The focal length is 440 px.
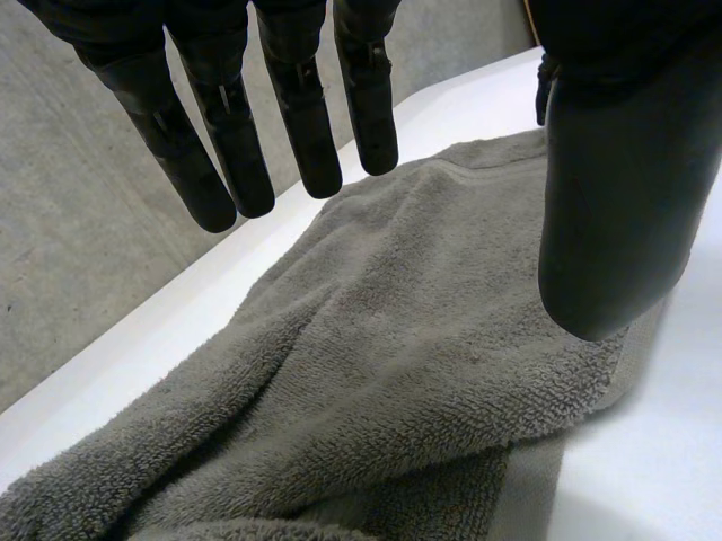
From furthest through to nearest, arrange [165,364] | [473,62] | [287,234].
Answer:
[473,62], [287,234], [165,364]

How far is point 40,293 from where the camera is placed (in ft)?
1.916

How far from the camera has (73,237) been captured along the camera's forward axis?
1.986 feet

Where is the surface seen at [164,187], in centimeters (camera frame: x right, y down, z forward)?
(-30.4, -13.3, 67.8)

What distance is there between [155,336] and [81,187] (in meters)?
0.252

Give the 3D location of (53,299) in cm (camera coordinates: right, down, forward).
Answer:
(-41.8, 3.4, 59.4)

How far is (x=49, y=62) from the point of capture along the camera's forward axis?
579mm

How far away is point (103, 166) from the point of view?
624 mm

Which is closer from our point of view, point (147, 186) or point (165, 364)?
point (165, 364)

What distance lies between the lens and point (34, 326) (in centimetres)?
58.2

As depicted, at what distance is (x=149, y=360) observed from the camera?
0.487 meters

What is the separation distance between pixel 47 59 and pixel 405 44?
27.43 inches

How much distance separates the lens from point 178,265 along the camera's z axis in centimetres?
69.7

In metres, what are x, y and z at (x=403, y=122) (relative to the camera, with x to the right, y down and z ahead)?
(0.076, -0.282, 0.818)

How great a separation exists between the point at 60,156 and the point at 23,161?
1.66 inches

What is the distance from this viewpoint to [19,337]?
1.877ft

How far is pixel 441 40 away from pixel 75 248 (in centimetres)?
91.6

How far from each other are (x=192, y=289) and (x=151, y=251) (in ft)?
0.389

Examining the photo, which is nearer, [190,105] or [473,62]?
[190,105]

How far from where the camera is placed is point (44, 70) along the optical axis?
576mm

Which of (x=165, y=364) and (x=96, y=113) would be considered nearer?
(x=165, y=364)

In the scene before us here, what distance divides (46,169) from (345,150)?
1.585 feet

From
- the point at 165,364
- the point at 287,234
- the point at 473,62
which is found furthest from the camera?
the point at 473,62
